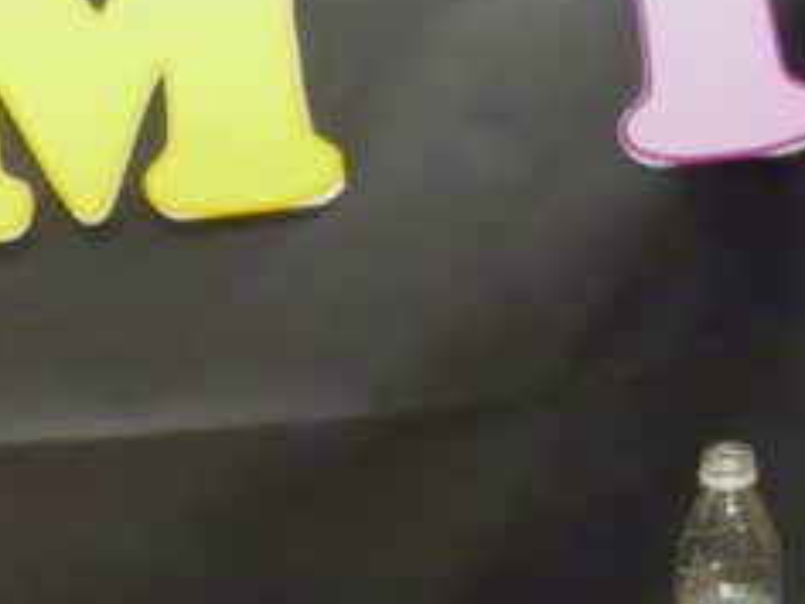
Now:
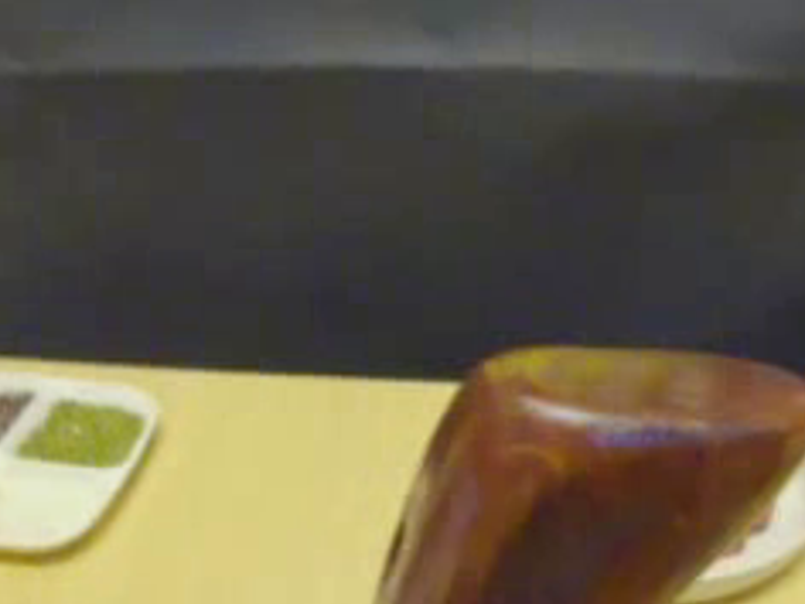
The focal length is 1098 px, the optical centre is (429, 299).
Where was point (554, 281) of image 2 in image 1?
[247, 598]
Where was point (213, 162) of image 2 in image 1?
out of view
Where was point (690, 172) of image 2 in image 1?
[346, 489]
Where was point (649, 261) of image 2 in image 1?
[327, 567]
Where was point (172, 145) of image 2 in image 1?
out of view
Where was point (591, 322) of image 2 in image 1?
out of view
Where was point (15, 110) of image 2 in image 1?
out of view
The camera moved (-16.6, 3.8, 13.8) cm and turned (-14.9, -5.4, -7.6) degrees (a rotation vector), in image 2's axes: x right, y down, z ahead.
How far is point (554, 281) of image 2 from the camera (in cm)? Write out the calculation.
In image 1: (247, 598)
Lens distortion: too large to triangulate
Depth: about 74.5 cm
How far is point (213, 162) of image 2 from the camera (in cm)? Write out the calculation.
In image 1: out of view, so can't triangulate
Depth: about 71.7 cm
